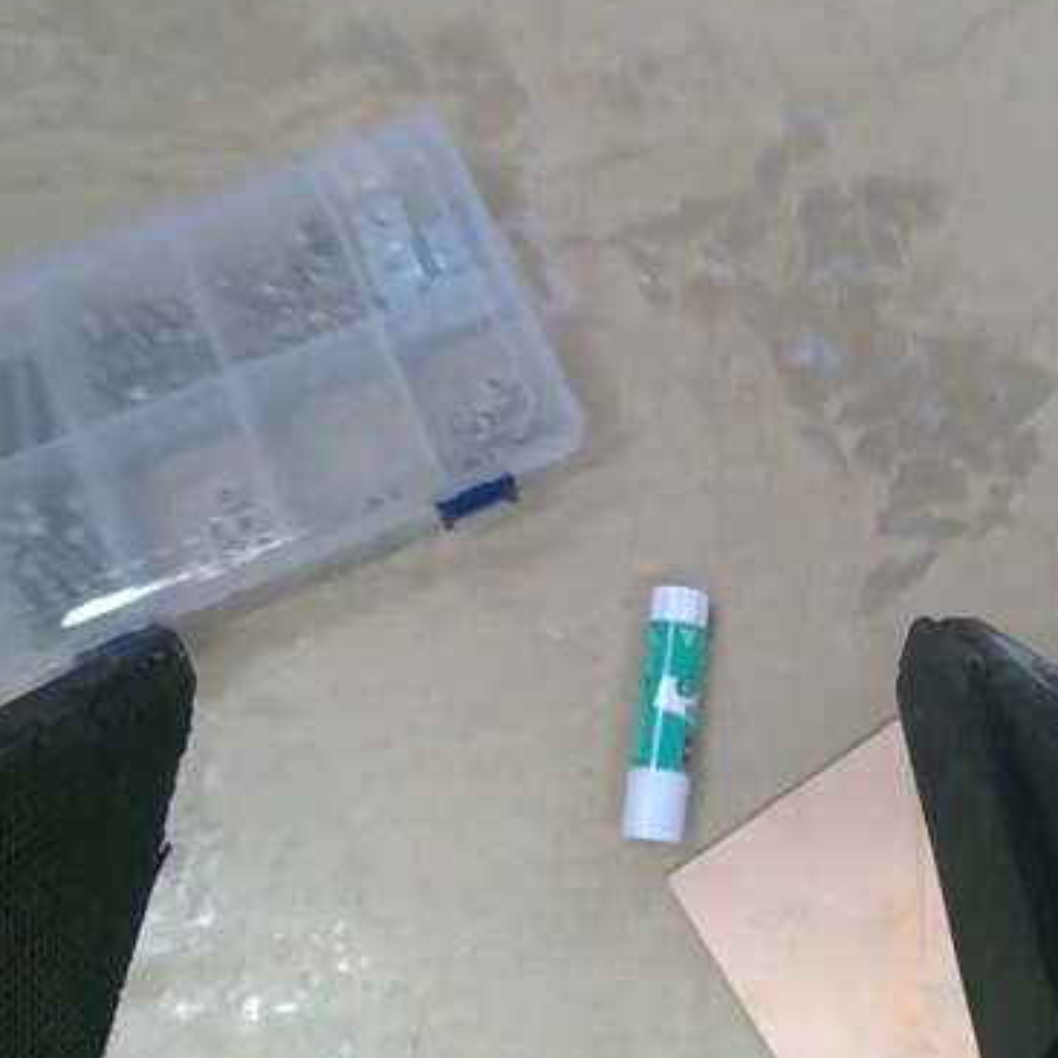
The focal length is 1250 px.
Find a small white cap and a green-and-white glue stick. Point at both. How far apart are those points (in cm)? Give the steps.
Small white cap: pixel (654, 787), depth: about 38.9 cm
Green-and-white glue stick: pixel (680, 605), depth: about 40.9 cm
Offset across the image: about 5.5 cm
Depth offset = 40.9 - 38.9 = 2.0 cm
Distance = sqrt(offset across the image^2 + depth offset^2) = sqrt(5.5^2 + 2.0^2) = 5.9 cm
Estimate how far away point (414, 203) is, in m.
0.429
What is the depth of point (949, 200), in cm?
48.3
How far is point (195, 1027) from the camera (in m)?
0.378
